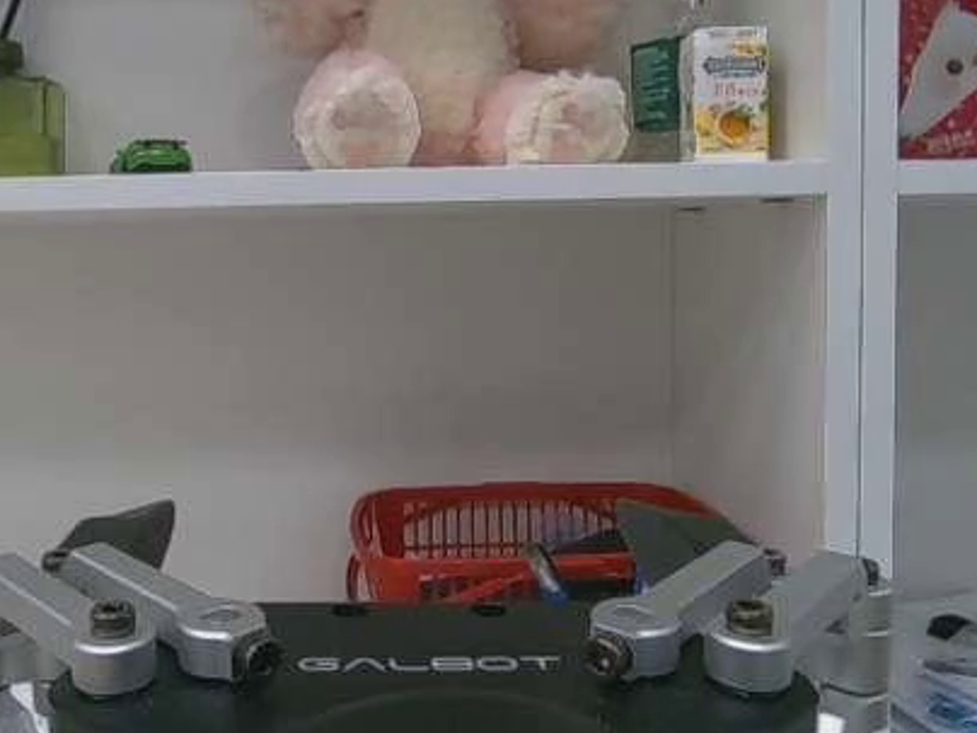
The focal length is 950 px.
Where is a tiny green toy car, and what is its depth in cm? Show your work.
Position in the image: (148, 153)
Edge pixels: (114, 156), (192, 156)
Size in pixels = 192 - 114 = 78 px
Real size ≈ 4.3 cm
Distance = focal length * real size / size in pixels = 950 * 4.3 / 78 = 52.4 cm
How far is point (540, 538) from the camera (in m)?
0.736
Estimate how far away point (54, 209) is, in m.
0.495
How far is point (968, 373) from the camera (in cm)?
74.5
